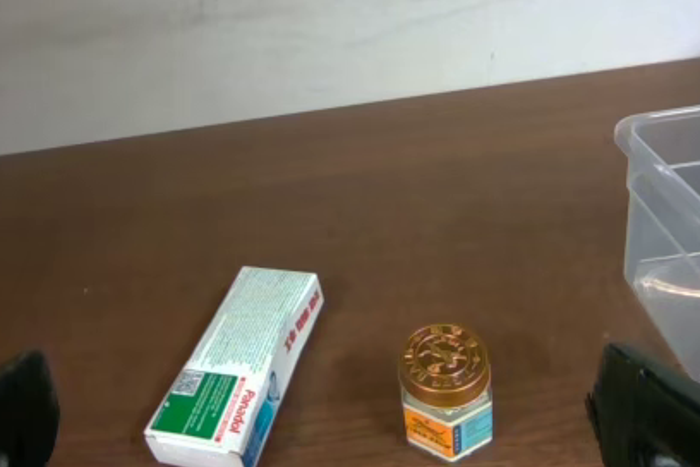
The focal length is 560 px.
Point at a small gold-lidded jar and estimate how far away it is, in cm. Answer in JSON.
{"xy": [443, 357], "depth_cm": 24.1}
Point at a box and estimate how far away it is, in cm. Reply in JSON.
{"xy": [208, 430], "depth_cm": 25.1}
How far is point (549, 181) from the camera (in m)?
0.434
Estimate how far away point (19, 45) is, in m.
0.600
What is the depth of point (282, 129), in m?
0.598
